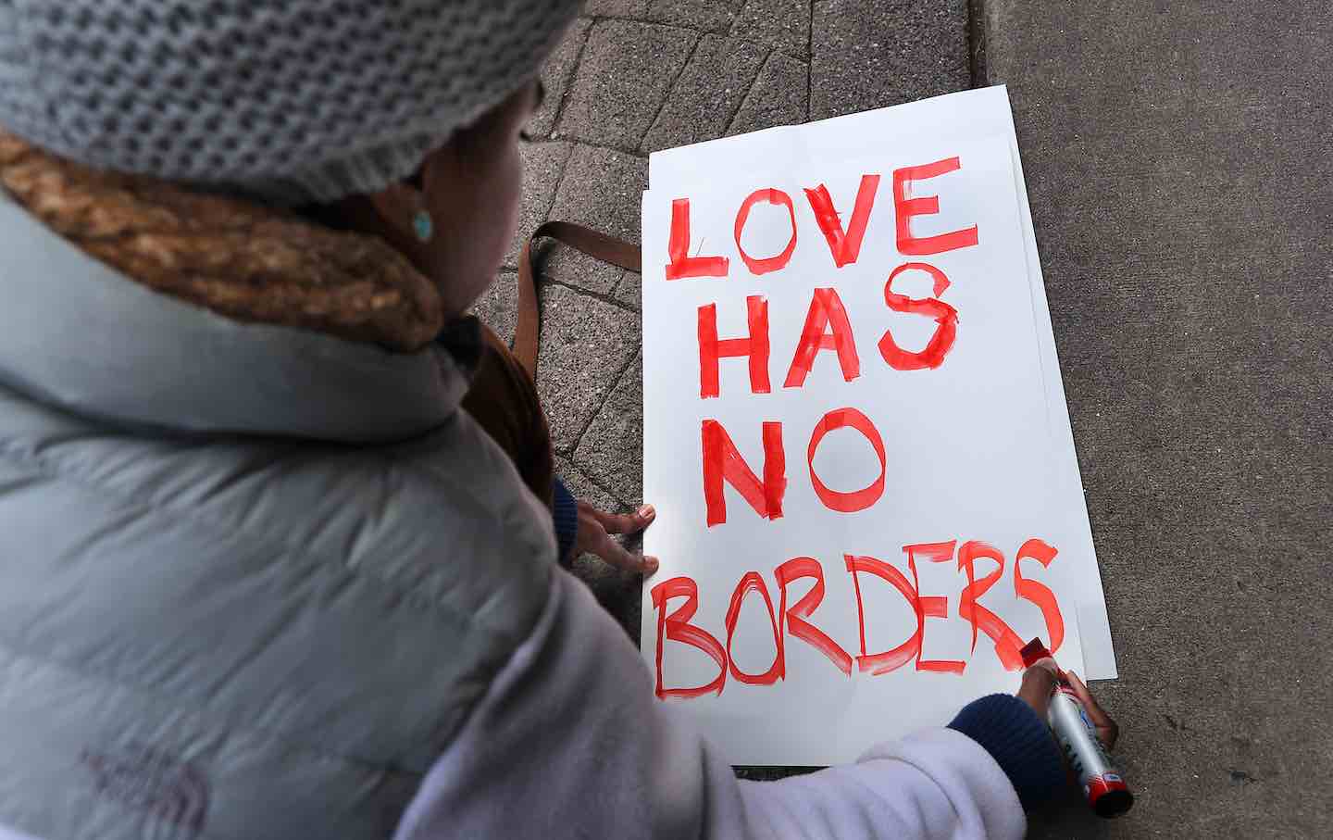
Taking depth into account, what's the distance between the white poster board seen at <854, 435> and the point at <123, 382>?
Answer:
Roughly 605 millimetres
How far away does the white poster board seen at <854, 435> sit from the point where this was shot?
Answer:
Roughly 922 millimetres
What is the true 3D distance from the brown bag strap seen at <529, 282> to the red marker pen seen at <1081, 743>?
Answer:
Roughly 669 millimetres
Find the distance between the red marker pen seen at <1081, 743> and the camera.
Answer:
Roughly 769 millimetres
